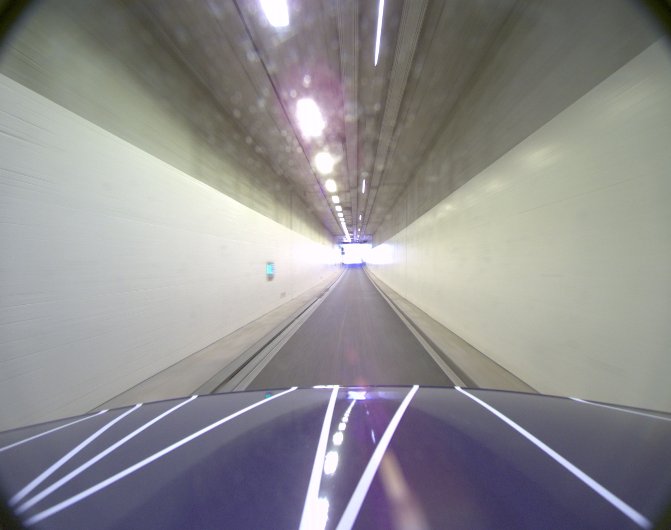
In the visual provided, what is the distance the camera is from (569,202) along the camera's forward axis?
7.41 ft

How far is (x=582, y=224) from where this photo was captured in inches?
83.9

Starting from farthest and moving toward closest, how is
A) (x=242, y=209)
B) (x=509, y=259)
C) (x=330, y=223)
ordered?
1. (x=330, y=223)
2. (x=242, y=209)
3. (x=509, y=259)

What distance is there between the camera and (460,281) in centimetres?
461

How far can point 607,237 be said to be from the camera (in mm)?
1931

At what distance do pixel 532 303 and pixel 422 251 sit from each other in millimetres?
4744

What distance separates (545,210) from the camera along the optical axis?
8.36ft

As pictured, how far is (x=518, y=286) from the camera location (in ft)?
9.80

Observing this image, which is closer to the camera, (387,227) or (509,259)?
(509,259)

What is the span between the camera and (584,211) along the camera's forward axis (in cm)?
211

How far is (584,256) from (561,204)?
1.95 feet

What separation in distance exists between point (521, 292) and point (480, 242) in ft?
3.96

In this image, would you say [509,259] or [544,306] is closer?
[544,306]

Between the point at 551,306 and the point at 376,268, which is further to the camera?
the point at 376,268

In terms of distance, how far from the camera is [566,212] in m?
2.29

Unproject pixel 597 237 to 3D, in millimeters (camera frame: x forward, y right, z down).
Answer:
(2009, 2220, -257)

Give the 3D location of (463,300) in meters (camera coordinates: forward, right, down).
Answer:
(4.49, 2.41, 0.63)

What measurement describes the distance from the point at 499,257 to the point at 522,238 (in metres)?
0.54

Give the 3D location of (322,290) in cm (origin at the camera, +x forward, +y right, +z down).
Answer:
(1438, -88, 142)

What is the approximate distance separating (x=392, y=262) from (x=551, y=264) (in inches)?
439

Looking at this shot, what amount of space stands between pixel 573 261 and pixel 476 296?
6.06 feet

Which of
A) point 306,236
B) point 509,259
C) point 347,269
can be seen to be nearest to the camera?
point 509,259

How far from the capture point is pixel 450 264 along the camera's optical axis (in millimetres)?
5093
